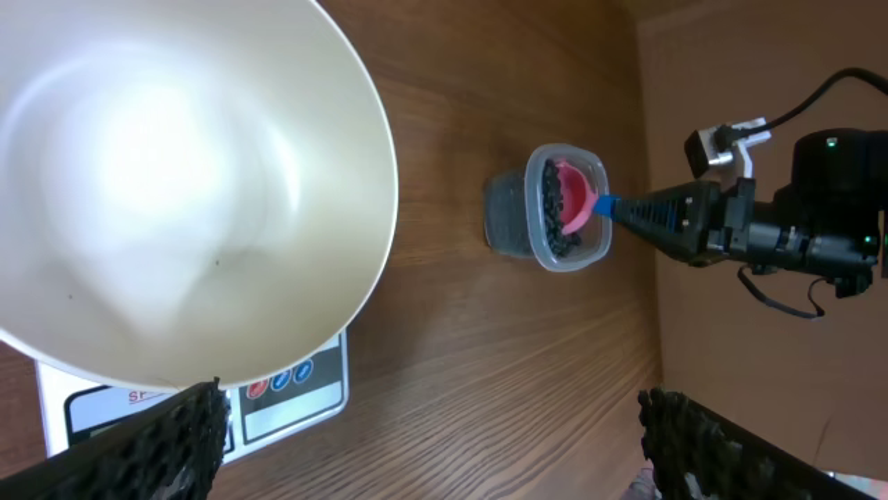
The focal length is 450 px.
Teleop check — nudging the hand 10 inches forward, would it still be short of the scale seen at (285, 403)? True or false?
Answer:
False.
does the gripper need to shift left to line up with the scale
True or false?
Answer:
True.
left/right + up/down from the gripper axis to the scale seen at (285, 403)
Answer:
Left: 3.7 inches, down: 5.0 inches.
